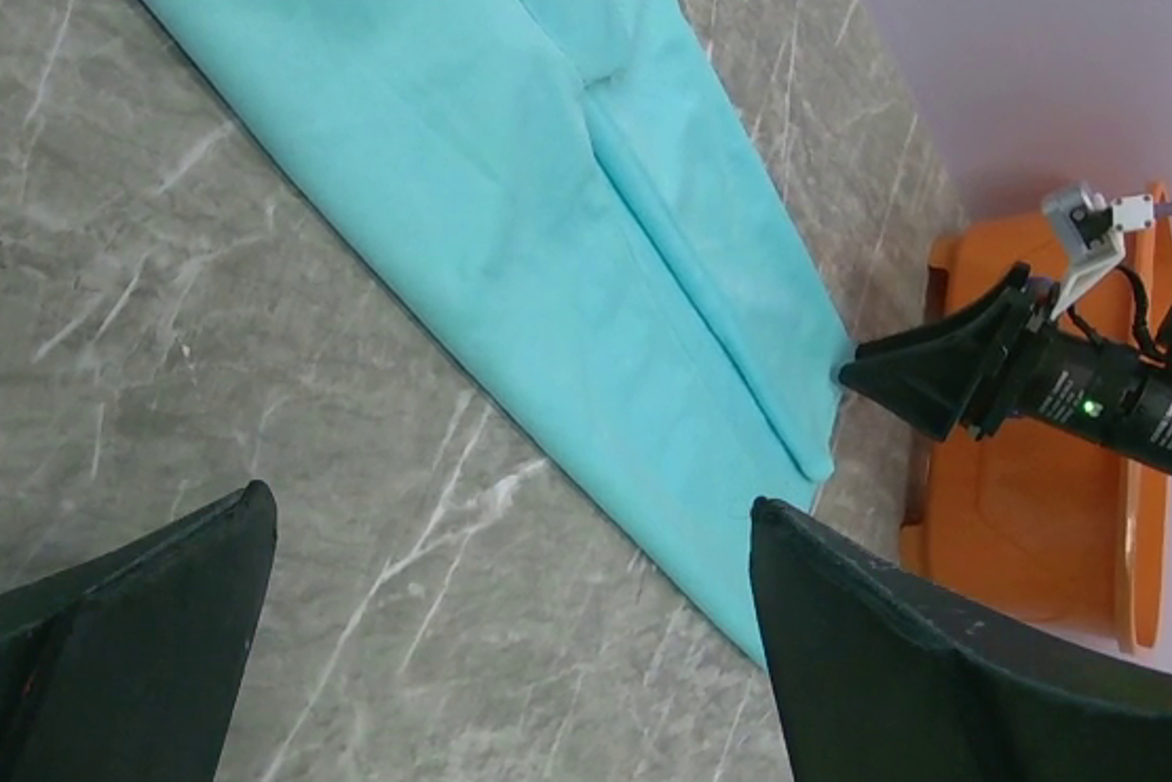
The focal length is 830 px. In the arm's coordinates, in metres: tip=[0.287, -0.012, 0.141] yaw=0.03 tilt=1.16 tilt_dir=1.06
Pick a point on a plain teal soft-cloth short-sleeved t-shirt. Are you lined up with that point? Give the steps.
Plain teal soft-cloth short-sleeved t-shirt: pixel (482, 81)
Where the gripper would land, going straight down: (176, 479)
Offset right in the image ≈ 0.100 m
Offset up in the image ≈ 0.143 m
Image right, in the arm's axes = (cos(yaw), sin(yaw)) = (cos(0.03), sin(0.03)) = (1.000, 0.030)
Image up, in the arm's axes = (-sin(yaw), cos(yaw)) = (-0.030, 1.000)
Move = offset right × image right + offset up × image up = 0.100 × (1.000, 0.030) + 0.143 × (-0.030, 1.000) = (0.096, 0.146) m
Goal = tip + move = (0.287, -0.012) + (0.096, 0.146) = (0.383, 0.134) m
Distance to move = √(0.096² + 0.146²) = 0.175 m
Lined up (within 0.02 m)? 0.175 ≥ 0.02, so no
